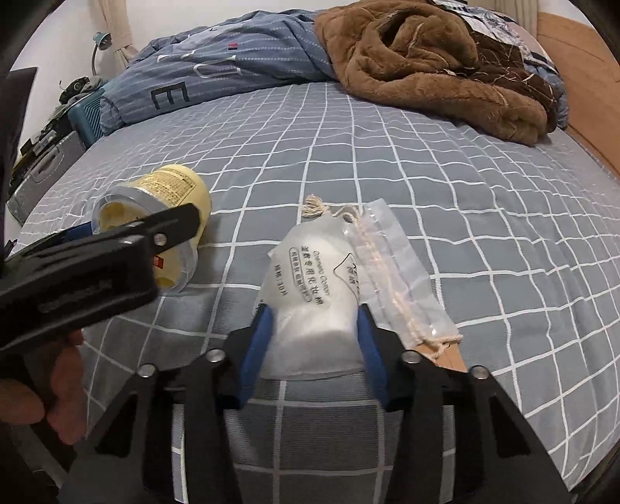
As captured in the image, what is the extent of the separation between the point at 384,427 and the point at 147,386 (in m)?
0.104

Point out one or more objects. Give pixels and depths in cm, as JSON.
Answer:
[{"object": "white plastic bag", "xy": [314, 295], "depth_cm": 10.5}]

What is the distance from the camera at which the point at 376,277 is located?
0.436 feet

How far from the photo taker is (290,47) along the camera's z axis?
1.619 feet

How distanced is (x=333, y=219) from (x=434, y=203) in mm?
111

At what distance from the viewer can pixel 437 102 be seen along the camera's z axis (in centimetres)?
33.3

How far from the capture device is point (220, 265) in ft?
0.538

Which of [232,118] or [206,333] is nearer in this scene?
[206,333]

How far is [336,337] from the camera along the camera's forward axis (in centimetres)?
9.8

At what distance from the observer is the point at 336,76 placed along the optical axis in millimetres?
546

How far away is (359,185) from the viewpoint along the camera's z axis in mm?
211

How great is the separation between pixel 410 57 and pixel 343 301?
565 mm

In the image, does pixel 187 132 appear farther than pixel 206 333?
Yes

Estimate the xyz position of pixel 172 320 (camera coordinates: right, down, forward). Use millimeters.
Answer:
(-97, 46, 136)

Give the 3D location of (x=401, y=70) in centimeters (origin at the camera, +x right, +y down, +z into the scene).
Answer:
(18.4, -39.0, 37.9)

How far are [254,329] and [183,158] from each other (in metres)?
0.321

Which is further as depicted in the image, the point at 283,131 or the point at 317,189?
the point at 283,131

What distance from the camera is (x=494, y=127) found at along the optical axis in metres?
0.294
